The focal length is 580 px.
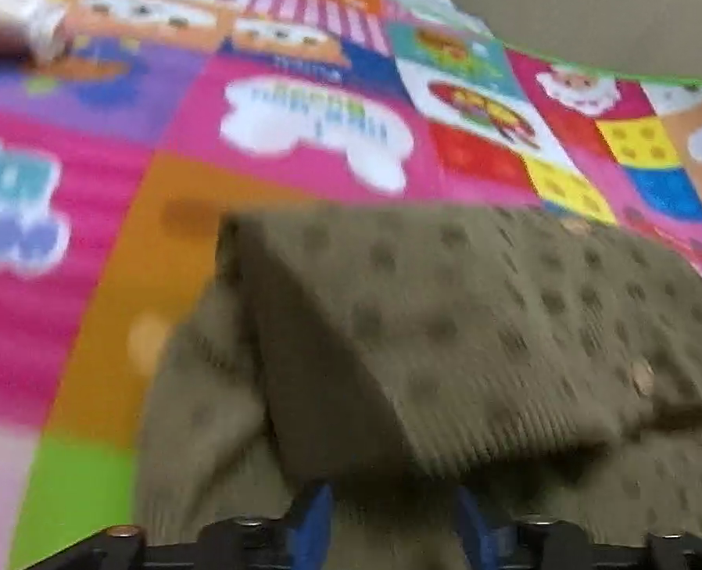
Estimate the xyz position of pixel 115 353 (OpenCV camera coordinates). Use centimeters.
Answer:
(-8.9, 2.4, 20.6)

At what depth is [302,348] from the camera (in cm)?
17.1

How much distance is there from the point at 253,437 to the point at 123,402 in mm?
49

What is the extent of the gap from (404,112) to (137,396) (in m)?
0.377

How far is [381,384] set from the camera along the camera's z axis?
15.3 centimetres

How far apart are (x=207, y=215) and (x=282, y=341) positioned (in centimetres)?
13.8

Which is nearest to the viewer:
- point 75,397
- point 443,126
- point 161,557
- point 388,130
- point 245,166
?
point 161,557

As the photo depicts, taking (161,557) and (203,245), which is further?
(203,245)

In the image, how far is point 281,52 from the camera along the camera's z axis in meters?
0.541

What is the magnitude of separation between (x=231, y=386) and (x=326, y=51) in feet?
1.589

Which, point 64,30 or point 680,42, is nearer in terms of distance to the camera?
point 64,30

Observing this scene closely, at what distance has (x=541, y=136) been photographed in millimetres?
635

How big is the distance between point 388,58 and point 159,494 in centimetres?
61.1

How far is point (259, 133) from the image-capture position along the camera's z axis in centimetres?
36.6

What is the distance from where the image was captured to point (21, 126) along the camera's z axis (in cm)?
29.6

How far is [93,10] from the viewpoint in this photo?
1.668 feet

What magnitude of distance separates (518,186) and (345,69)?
21.8cm

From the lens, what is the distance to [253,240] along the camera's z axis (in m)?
0.189

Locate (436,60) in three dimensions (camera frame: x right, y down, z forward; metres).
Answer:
(0.109, -0.302, 0.735)

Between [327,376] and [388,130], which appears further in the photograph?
[388,130]

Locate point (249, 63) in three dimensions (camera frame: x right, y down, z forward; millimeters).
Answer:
(-90, -195, 484)

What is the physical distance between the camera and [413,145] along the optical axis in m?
0.443

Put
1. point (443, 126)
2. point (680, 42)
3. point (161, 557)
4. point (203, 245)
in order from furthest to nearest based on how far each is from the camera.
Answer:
1. point (680, 42)
2. point (443, 126)
3. point (203, 245)
4. point (161, 557)
